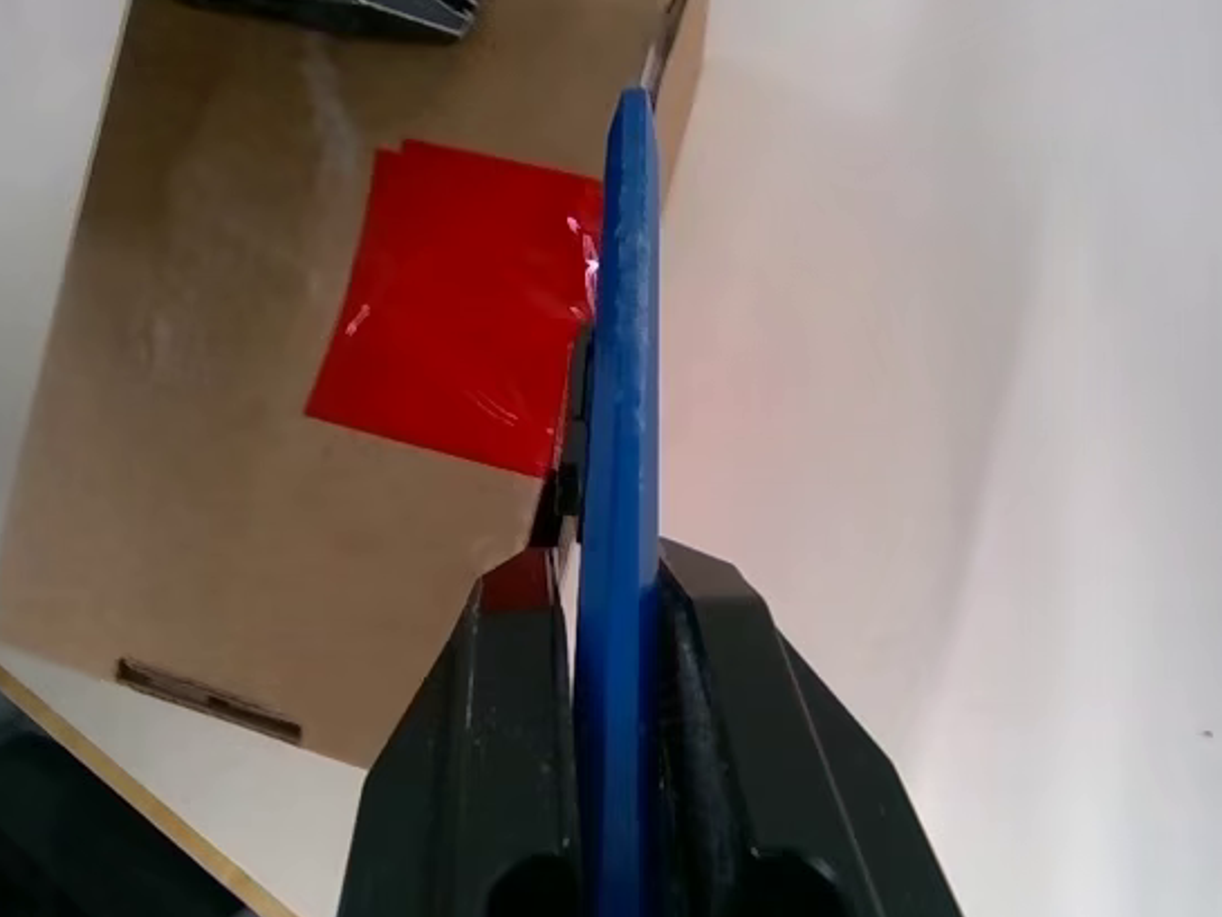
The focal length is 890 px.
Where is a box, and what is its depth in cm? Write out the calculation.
Position in the image: (241, 543)
Opposite edges: (243, 723), (412, 46)
Span in pixels = √((412 − 243)² + (723 − 46)²) = 698 px
True span ≈ 9.9 cm
Depth = focal length × true span / span in pixels = 890 × 9.9 / 698 = 12.6 cm
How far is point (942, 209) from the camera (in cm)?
17.3
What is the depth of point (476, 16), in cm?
12.5
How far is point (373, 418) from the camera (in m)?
0.124
